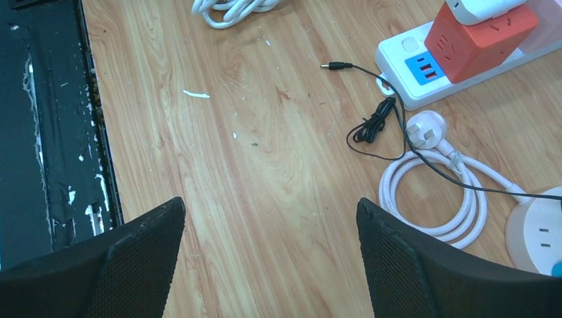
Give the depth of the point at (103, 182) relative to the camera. The point at (103, 182) sits about 359 mm away.
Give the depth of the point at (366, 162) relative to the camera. The point at (366, 162) sits about 343 mm away.
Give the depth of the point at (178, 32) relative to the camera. The point at (178, 32) sits about 418 mm away.
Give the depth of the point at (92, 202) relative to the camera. The point at (92, 202) sits about 352 mm away.
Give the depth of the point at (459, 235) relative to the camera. The point at (459, 235) sits about 306 mm away.
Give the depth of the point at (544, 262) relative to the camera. The point at (544, 262) sits about 273 mm away.
